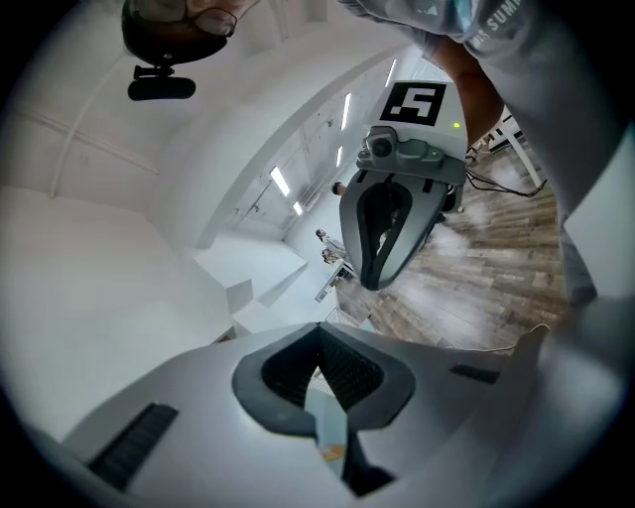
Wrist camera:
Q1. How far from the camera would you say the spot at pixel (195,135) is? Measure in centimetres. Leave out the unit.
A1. 105.9

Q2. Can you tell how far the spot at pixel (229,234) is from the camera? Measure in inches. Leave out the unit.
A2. 106.5

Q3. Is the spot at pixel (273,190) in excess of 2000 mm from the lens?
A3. yep

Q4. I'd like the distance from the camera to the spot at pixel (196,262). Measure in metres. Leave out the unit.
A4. 0.961

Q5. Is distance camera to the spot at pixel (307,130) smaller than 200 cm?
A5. nope

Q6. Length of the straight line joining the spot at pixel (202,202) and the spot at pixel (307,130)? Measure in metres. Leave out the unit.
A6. 3.096

